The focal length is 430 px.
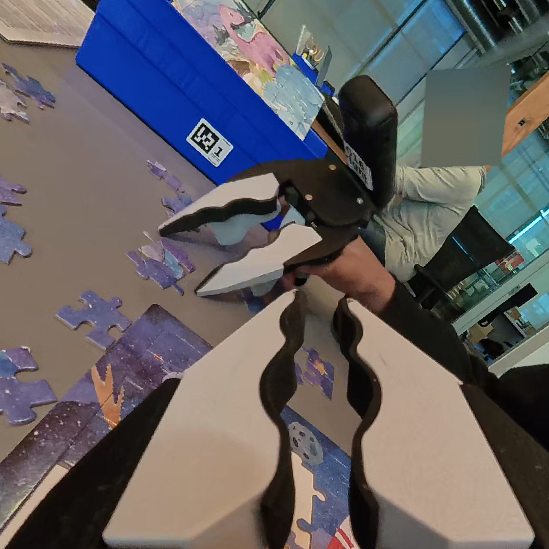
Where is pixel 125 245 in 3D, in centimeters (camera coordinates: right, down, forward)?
(-9.4, -1.4, 30.2)

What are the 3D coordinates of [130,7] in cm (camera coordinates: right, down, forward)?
(-12.1, -22.8, 44.7)

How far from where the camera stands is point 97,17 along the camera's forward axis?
456mm

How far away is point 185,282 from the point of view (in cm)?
31.6

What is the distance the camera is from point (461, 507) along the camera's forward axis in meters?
0.060

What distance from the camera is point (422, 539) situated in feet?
0.189

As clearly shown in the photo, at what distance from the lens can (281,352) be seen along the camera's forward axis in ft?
0.340

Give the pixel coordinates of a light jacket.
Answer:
(427, 211)

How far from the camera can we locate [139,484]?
2.78 inches

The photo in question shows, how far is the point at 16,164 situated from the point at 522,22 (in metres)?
5.630

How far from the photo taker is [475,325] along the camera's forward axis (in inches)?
163.57

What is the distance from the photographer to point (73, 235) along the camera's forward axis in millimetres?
271
